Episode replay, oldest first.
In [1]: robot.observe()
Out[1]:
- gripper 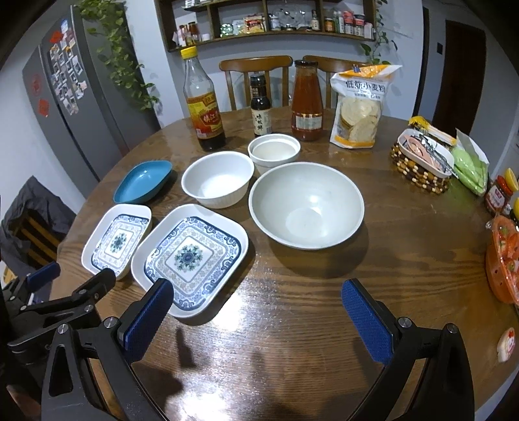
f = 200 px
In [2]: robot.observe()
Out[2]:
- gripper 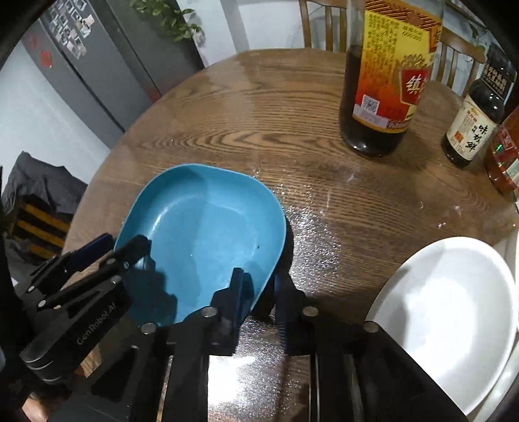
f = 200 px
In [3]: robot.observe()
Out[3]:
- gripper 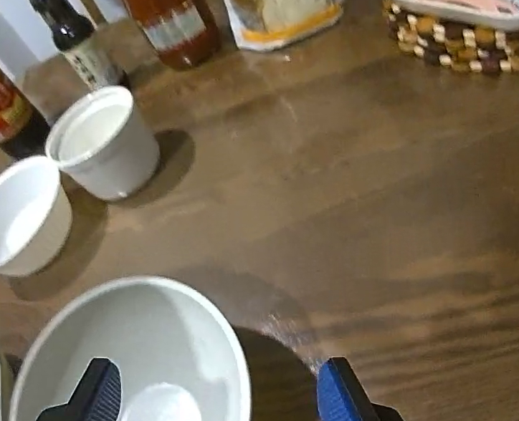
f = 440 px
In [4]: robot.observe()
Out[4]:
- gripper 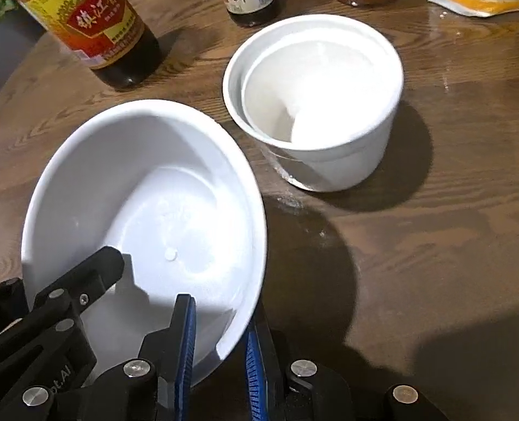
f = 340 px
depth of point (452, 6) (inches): 8.1
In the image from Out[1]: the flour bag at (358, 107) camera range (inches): 12.4
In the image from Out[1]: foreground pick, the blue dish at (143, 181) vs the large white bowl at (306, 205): large white bowl
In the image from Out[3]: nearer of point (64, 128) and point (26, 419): point (26, 419)
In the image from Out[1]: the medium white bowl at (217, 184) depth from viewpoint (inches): 13.7
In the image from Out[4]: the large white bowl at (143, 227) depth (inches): 6.4
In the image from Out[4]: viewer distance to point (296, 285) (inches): 6.8
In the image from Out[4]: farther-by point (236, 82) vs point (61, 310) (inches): 2.3
